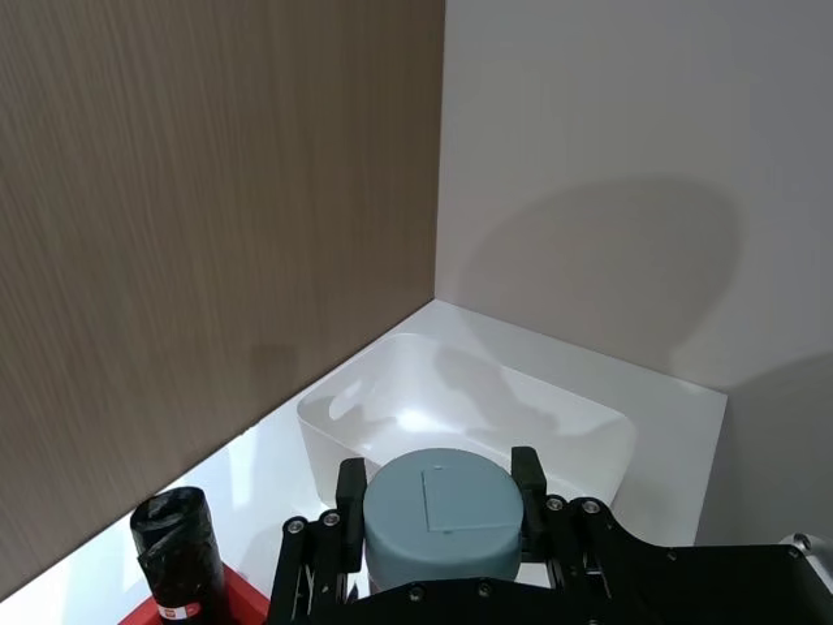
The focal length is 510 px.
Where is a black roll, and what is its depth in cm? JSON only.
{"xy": [180, 563], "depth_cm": 33.4}
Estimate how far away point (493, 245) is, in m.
0.828
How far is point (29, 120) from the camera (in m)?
0.366
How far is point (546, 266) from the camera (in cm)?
78.9
